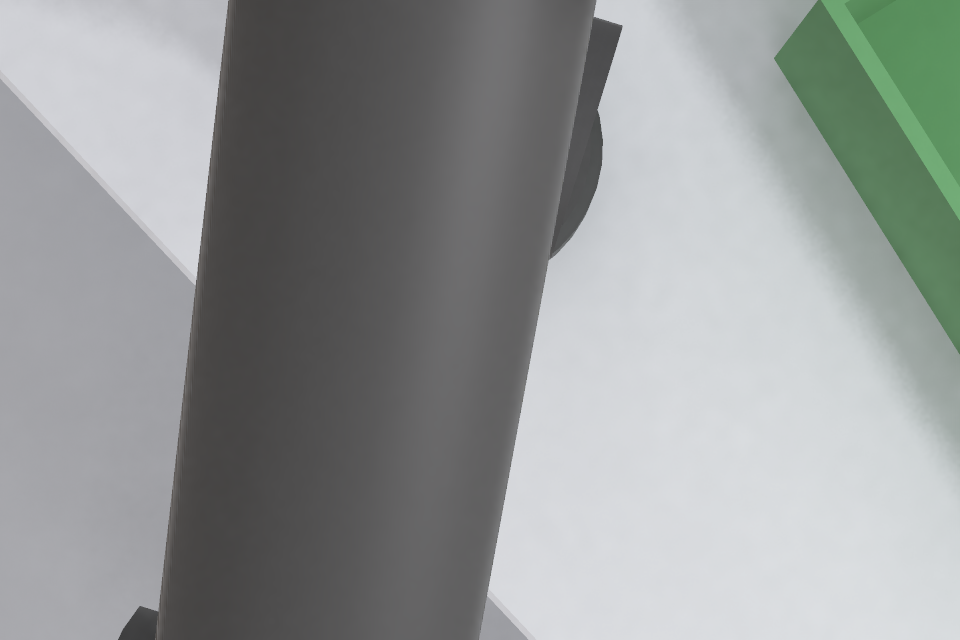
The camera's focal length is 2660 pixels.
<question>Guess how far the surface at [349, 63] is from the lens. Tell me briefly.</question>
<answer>Roughly 35.9cm from the viewpoint.</answer>
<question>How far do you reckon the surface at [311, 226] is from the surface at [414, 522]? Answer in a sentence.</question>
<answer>My estimate is 5.1cm.</answer>
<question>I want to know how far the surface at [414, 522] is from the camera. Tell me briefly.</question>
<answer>Estimated at 39.6cm.</answer>
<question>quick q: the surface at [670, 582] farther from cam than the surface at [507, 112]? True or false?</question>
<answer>true</answer>
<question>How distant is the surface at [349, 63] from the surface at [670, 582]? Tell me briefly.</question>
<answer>Best guess: 53.4cm.</answer>
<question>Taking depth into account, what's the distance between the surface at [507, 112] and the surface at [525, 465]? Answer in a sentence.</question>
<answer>I get 51.5cm.</answer>
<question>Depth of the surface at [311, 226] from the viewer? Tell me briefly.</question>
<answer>Close to 37.2cm.</answer>
